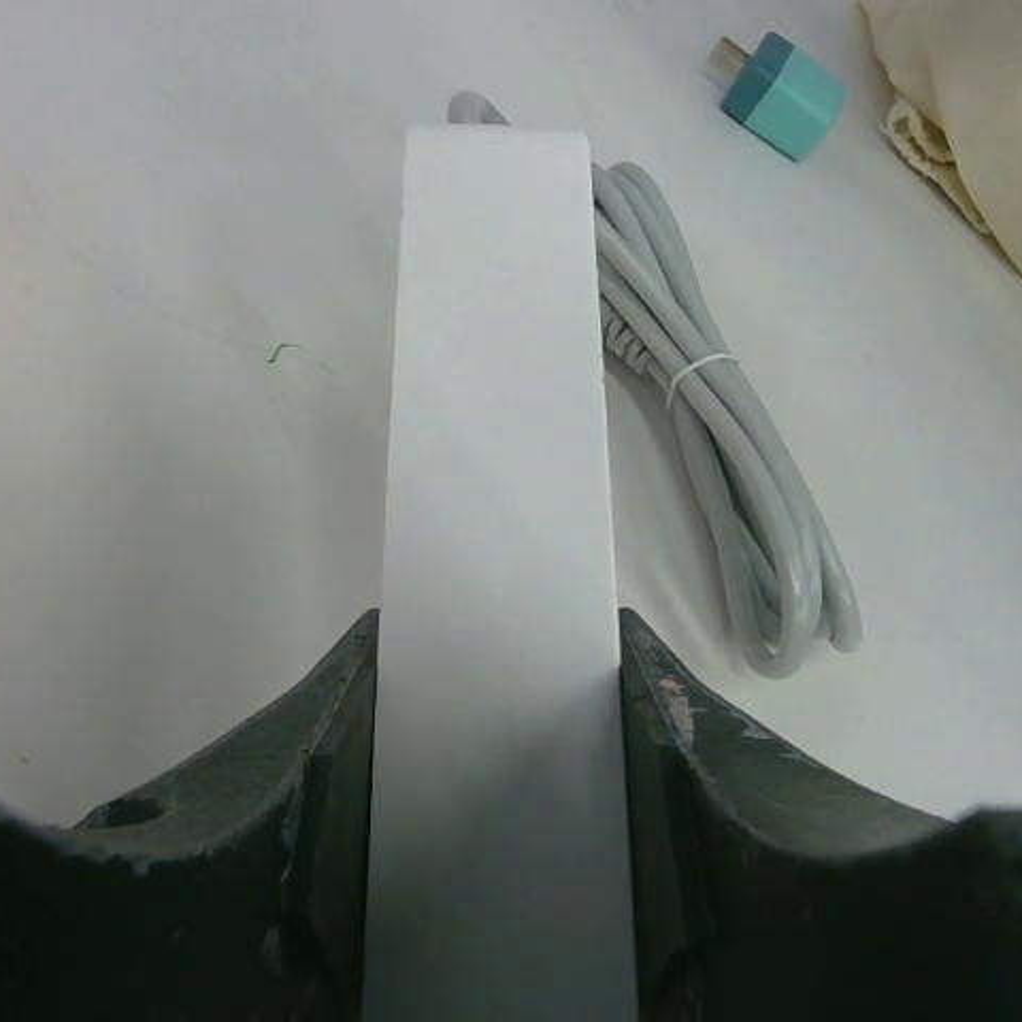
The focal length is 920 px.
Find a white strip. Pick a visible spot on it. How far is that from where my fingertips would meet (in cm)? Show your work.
Where the fingertips would meet: at (505, 630), depth ≈ 14.9 cm
White strip: at (499, 931), depth ≈ 10.2 cm
Ahead = object depth - fingertip depth = 10.2 - 14.9 = -4.7 cm
Right of the fingertips ≈ 0.0 cm
Down from the fingertips ≈ 2.8 cm
Distance = √(ahead² + right² + down²) = √((-4.7)² + 0.0² + 2.8²) = 5.5 cm
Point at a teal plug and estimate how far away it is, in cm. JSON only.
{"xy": [786, 96], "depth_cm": 39.4}
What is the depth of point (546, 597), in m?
0.12
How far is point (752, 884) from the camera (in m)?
0.06
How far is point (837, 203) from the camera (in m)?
0.41
